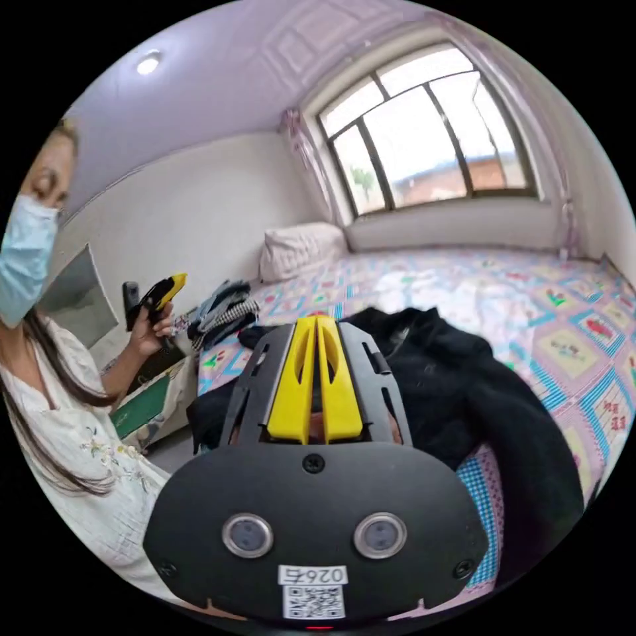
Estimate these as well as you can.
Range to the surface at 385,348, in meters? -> 0.443 meters.
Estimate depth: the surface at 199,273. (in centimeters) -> 180.7 centimeters.
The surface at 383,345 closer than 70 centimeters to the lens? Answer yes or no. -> Yes.
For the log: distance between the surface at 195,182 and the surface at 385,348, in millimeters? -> 2511 millimeters.
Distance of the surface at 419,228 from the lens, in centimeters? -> 134.4 centimeters.
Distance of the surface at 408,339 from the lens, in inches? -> 16.6 inches.
